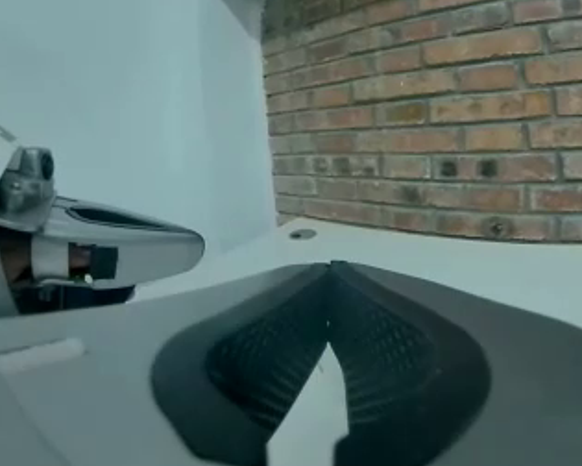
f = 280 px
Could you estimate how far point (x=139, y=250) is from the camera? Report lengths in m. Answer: 0.163 metres
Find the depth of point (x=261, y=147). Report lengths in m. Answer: 0.788 metres
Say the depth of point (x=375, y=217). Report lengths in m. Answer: 0.646 metres
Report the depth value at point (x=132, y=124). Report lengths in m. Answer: 0.657 metres
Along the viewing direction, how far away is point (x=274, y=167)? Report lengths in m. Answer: 0.814 metres
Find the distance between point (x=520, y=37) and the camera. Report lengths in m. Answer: 0.305 metres
